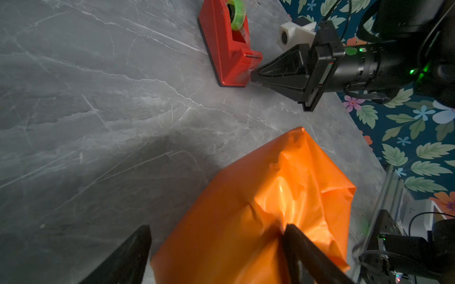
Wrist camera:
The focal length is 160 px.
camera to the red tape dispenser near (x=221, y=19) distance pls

0.253 metres

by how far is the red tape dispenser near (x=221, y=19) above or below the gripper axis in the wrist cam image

up by 0.138 metres

